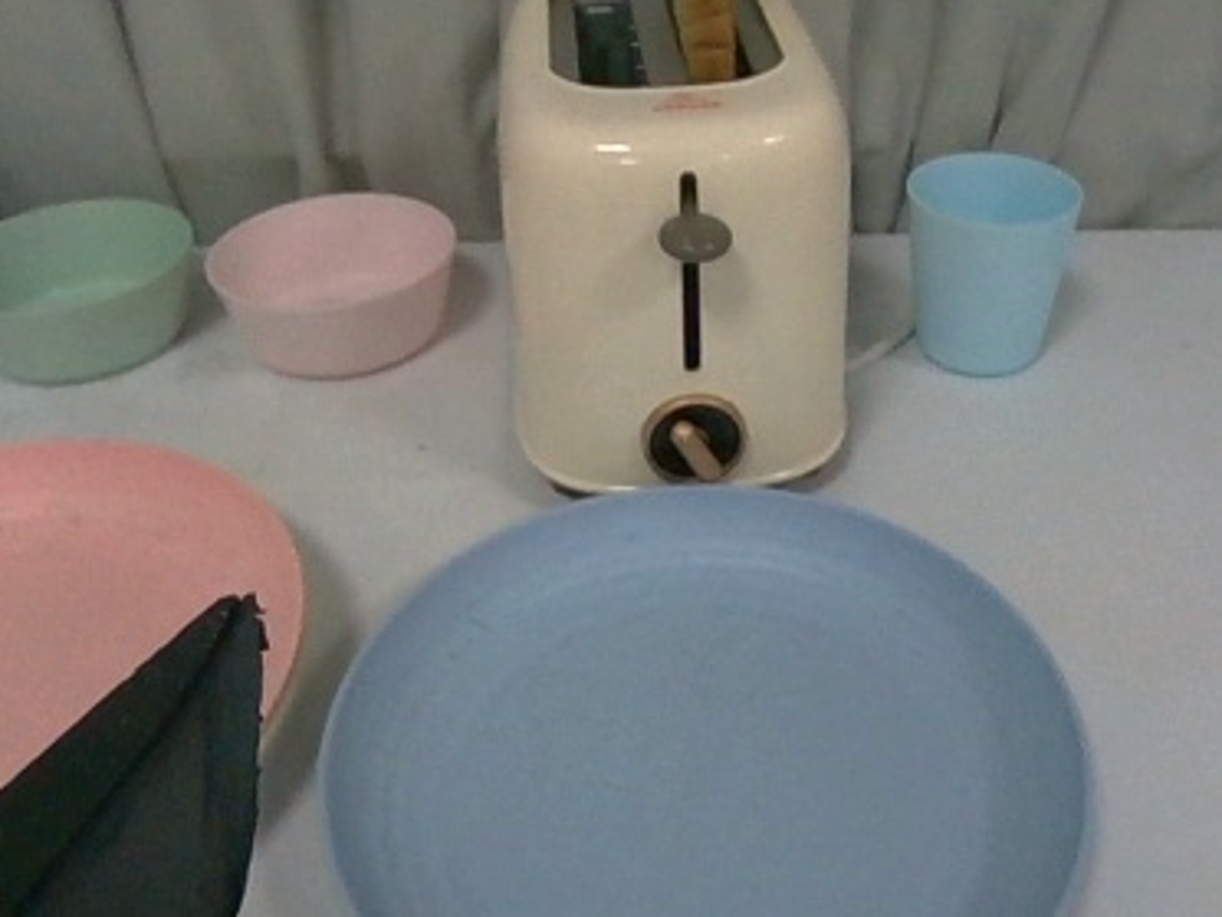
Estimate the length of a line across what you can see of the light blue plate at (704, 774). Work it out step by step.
Physical size ≈ 21.7 cm
Edge pixels: (323, 787), (1085, 787)
Size in pixels = 1085 - 323 = 762 px
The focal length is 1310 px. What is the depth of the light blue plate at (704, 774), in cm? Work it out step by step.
Depth = focal length * physical size / size in pixels = 1310 * 21.7 / 762 = 37.3 cm
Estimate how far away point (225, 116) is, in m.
0.65
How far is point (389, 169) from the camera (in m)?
0.66
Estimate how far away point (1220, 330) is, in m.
0.62
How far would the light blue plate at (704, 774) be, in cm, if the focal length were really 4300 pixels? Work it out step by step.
Depth = focal length * physical size / size in pixels = 4300 * 21.7 / 762 = 122.5 cm
